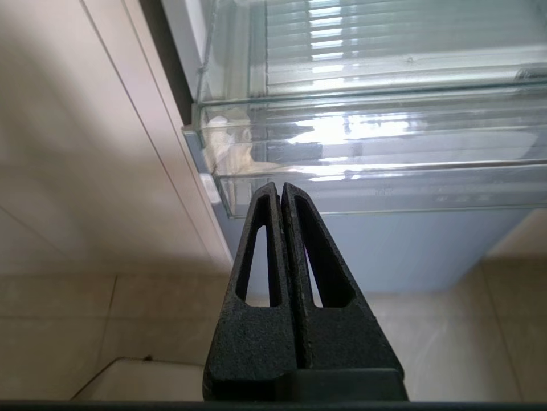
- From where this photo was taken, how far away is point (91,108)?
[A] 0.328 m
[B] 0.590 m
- B
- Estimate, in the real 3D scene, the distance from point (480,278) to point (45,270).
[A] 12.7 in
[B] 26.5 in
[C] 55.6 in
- C
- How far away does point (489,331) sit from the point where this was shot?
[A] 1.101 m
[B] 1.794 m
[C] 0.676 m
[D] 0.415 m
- A
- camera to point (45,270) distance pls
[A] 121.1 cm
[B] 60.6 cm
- A
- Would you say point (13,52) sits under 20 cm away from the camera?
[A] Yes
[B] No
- B
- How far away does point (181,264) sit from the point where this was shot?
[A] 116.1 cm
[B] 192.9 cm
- A
